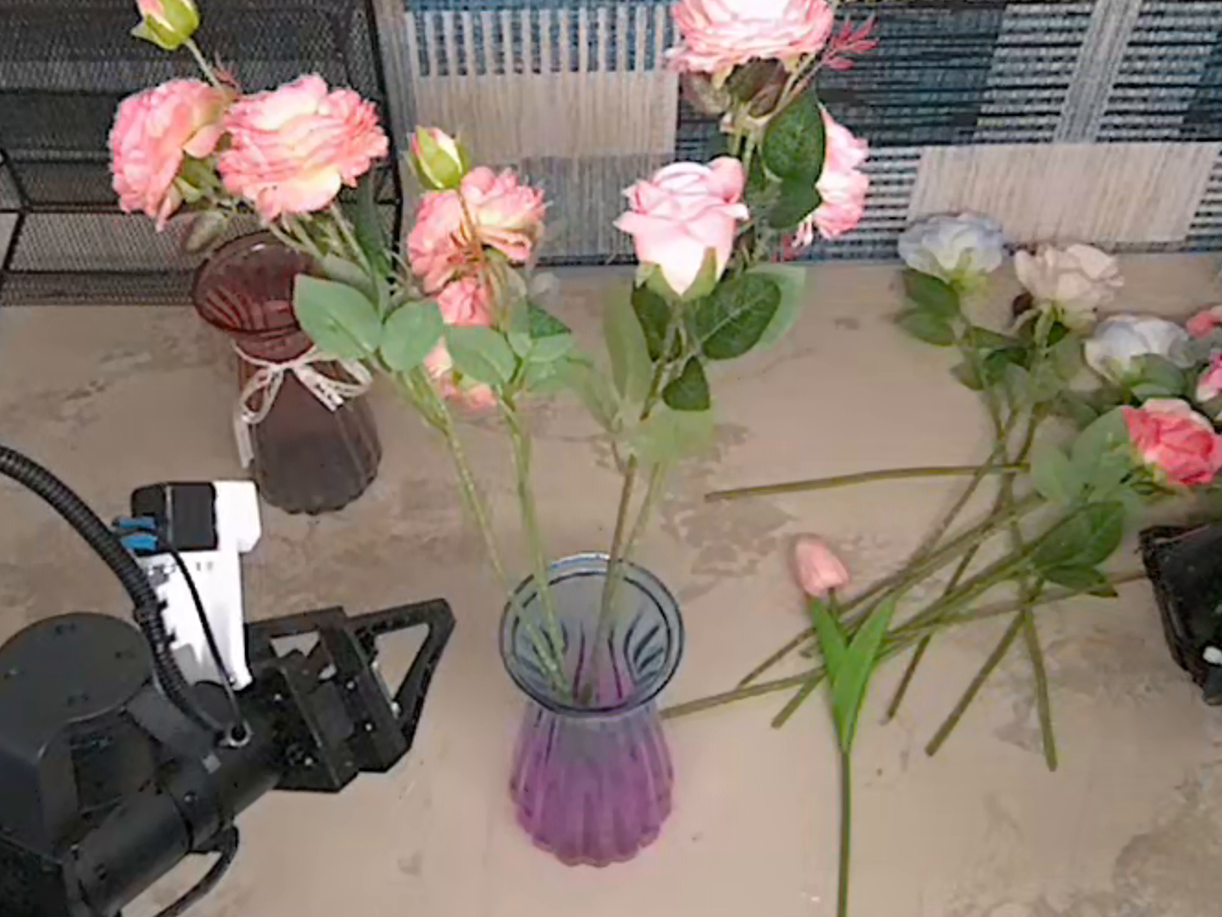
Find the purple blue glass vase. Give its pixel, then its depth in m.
(600, 638), 0.801 m
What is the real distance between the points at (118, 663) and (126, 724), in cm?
2.3
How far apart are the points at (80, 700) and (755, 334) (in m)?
0.334
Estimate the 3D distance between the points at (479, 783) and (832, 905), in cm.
23.9
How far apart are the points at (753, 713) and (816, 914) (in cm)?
14.4
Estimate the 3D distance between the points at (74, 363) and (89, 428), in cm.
7.3
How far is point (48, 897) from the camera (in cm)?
51.0
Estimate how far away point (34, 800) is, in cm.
48.2
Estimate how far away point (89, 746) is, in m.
0.496
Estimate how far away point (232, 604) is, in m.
0.602
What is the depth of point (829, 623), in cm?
98.5
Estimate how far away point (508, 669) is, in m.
0.743
